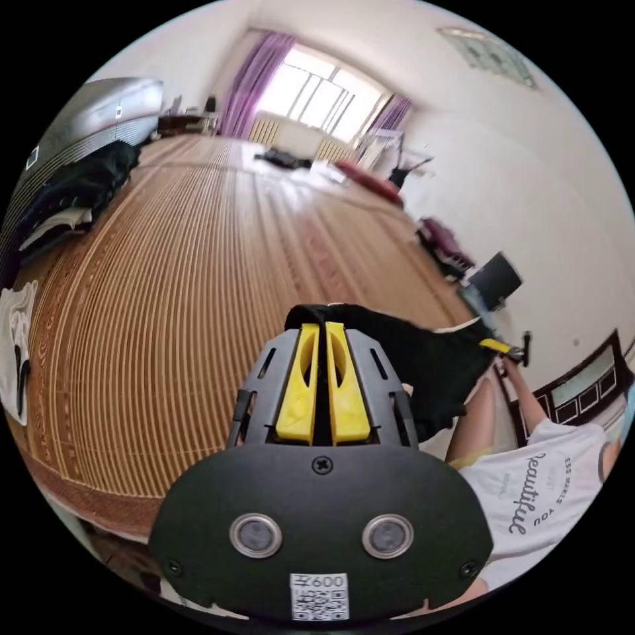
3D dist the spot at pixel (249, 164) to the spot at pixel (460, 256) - 1.644 m
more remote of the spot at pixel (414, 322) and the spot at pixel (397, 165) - The spot at pixel (397, 165)
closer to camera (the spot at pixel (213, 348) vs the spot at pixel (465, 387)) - The spot at pixel (213, 348)
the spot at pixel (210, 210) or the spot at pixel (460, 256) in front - The spot at pixel (210, 210)
